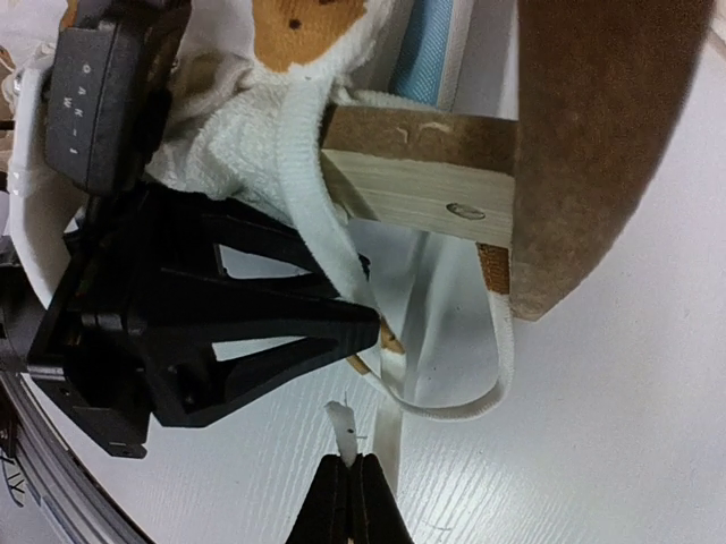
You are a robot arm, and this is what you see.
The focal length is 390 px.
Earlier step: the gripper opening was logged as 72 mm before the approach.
<question>Which is nearer to us in this shot, the spot at (420, 169) or the point at (515, 91)? Tell me briefly.</question>
<answer>Going with the spot at (420, 169).</answer>
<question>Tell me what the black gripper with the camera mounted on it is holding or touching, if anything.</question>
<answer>Its fingers are on a white fabric strap with brown patches.</answer>
<question>Do you think the point at (98, 298) or the point at (389, 455) is closer to the camera? Tell me briefly.</question>
<answer>It looks like the point at (98, 298) is nearer.</answer>
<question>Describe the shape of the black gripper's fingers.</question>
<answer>They are tapered, narrowing toward the tips, with open gaps in their frames.</answer>
<question>If you measured straight from the point at (405, 161) to the spot at (420, 169) with a ruler, what would you get? Tell me briefly.</question>
<answer>About 0.3 cm apart.</answer>
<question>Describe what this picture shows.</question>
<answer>A black robotic gripper with a camera on it reaches a white and brown fabric strap beside a wooden piece, above a pale surface, with the dark tips of another tool at the bottom edge.</answer>
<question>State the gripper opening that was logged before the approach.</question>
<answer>72 mm</answer>
